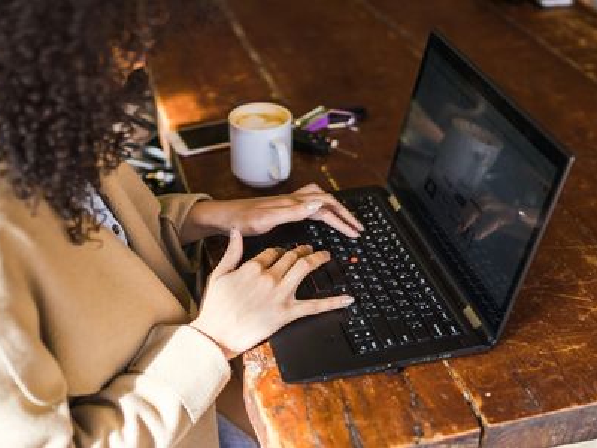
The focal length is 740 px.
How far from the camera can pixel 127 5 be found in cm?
68

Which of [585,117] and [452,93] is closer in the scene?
[452,93]

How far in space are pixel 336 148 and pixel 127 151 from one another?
0.51 meters

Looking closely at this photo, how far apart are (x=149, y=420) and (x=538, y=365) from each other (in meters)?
0.42

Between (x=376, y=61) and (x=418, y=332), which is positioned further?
(x=376, y=61)

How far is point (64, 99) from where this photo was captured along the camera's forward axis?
2.14 ft

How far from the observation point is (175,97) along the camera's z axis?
4.69 feet

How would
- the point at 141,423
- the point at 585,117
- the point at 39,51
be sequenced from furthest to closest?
the point at 585,117
the point at 141,423
the point at 39,51

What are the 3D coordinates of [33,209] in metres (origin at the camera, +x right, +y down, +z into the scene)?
(-0.25, -0.01, 0.68)

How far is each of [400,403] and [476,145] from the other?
13.0 inches

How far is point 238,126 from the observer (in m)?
1.13

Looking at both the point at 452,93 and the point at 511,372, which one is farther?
the point at 452,93

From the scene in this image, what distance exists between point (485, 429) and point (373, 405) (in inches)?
4.4

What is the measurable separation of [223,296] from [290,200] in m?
0.23

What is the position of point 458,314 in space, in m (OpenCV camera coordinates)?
(0.19, 0.10, 0.87)

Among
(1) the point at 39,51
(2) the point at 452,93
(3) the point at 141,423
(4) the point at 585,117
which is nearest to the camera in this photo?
(1) the point at 39,51

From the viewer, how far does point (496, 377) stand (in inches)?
31.2

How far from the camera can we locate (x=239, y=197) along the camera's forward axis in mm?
1132

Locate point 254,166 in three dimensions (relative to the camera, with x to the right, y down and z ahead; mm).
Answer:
(-68, -88, 1132)

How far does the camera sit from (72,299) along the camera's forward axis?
29.1 inches

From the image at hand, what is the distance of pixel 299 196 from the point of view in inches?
41.5

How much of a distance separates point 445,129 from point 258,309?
353 millimetres

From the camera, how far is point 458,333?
33.0 inches
